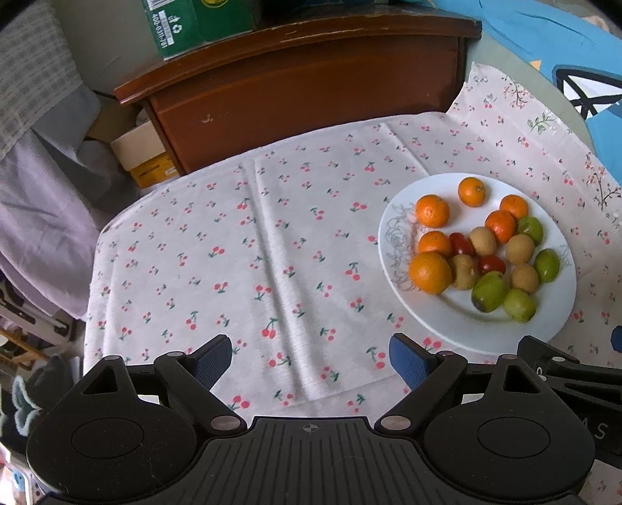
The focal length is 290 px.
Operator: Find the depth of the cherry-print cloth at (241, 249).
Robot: About 28.8 centimetres.
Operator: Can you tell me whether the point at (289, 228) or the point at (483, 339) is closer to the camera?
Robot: The point at (483, 339).
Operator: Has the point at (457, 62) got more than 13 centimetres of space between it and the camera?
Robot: Yes.
